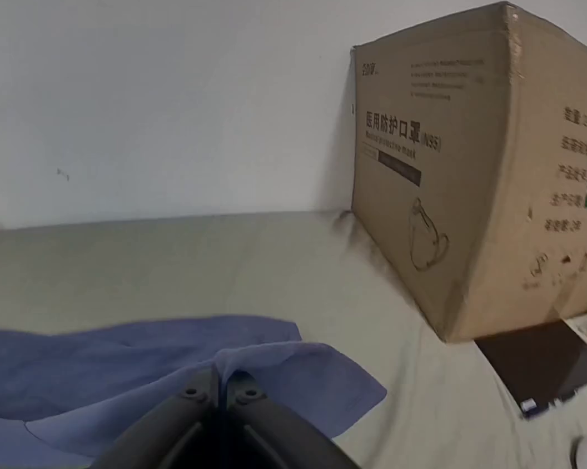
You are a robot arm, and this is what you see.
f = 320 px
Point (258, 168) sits 0.91 m from the camera.
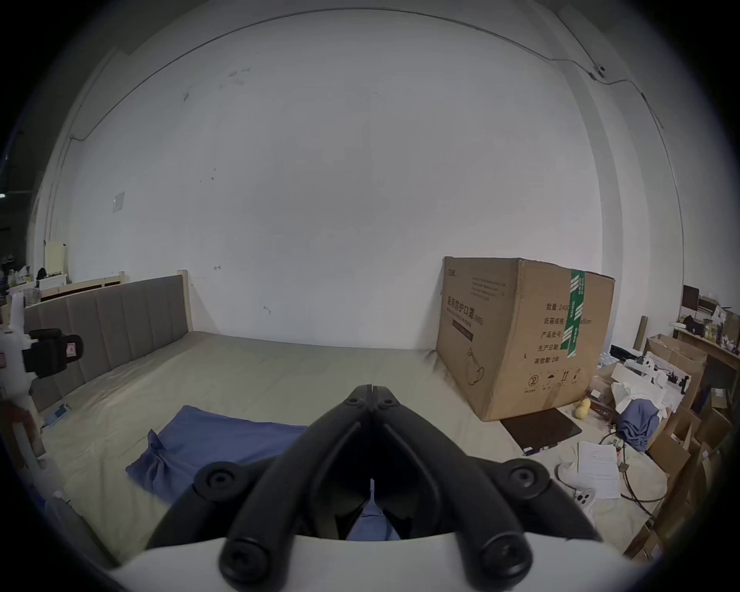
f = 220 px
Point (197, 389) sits 0.57 m from the camera.
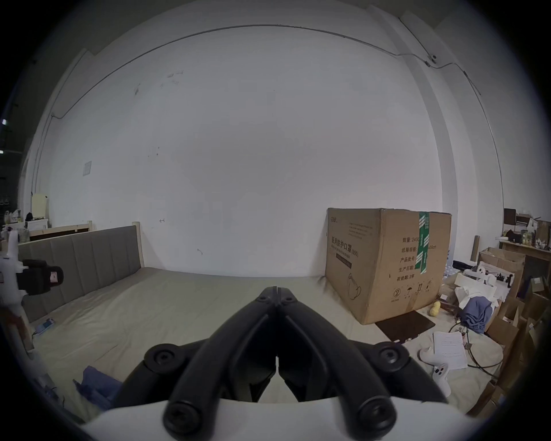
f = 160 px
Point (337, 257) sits 0.93 m from the camera.
